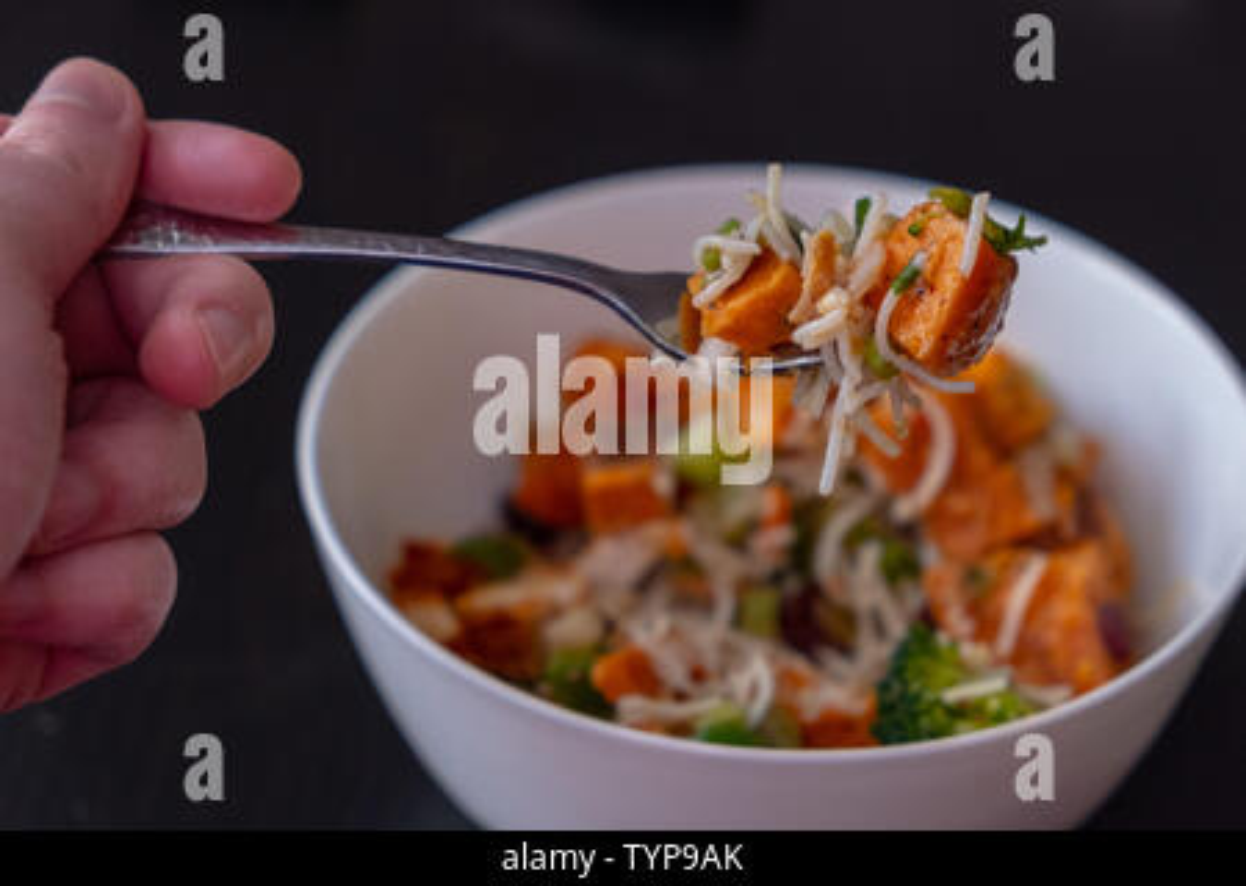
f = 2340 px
Please work out how wide the sweet potato cube at [945, 292] is. (in inches)
~1.0 inches

Please report the distance between the lens and the broccoli floret at [926, 690]. (in inches)
~18.7 inches

Tell me the distance between the silver fork at [413, 250] and the broccoli floret at [926, 690]. (in inches)
~5.5 inches

